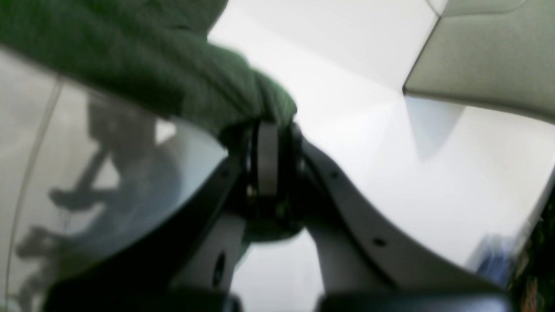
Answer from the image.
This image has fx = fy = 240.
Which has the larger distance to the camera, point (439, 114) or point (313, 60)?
point (439, 114)
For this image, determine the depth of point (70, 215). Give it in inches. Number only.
7
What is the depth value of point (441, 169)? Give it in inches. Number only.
18
